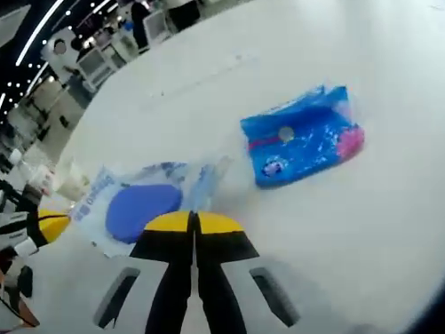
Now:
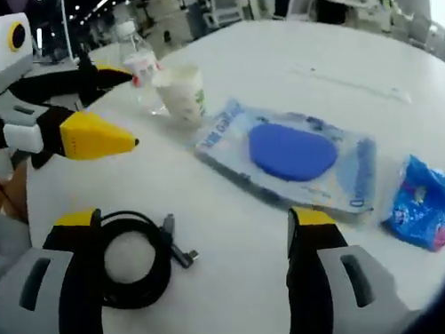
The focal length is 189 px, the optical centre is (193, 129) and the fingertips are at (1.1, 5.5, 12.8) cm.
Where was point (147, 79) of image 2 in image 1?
[50, 187]
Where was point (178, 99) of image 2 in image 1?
[73, 190]
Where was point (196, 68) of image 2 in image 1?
[71, 160]
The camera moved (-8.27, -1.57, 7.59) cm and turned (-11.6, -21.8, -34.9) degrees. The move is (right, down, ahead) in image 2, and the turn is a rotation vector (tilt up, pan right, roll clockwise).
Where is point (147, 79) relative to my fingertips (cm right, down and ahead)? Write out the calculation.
In image 1: (50, 187)
Lens distortion: too large to triangulate
Depth ≈ 30.1 cm
Right of the camera ≈ -7.5 cm
Down from the camera ≈ -8.4 cm
Offset = (right, down, depth) - fingertips = (-7.5, -8.4, 30.1) - (1.1, 5.5, 12.8) = (-8.6, -13.9, 17.3) cm
Between the fingers? no
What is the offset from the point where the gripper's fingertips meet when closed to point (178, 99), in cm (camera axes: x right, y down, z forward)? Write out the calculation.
In image 1: (73, 190)
Lens distortion: too large to triangulate
Depth ≈ 24.7 cm
Right of the camera ≈ -1.9 cm
Down from the camera ≈ -4.1 cm
Offset = (right, down, depth) - fingertips = (-1.9, -4.1, 24.7) - (1.1, 5.5, 12.8) = (-3.0, -9.6, 11.9) cm
Between the fingers? no
